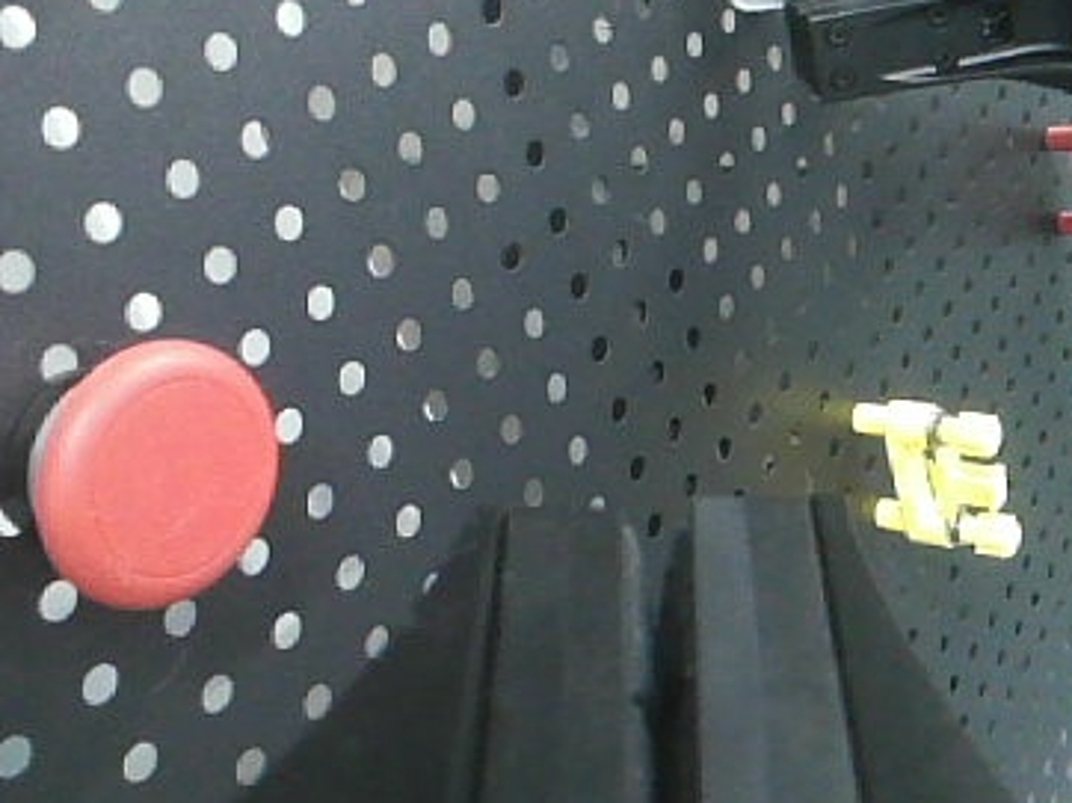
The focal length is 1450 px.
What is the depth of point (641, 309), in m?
0.340
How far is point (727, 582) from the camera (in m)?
0.094
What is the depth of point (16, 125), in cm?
21.3
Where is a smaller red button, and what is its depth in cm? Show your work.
Position in the image: (158, 472)
Endpoints: (45, 548), (267, 400)
Size in the image = √((267 − 45)² + (548 − 400)²) = 267 px
Physical size ≈ 3.9 cm
Depth = focal length × physical size / size in the image = 1450 × 3.9 / 267 = 21.2 cm
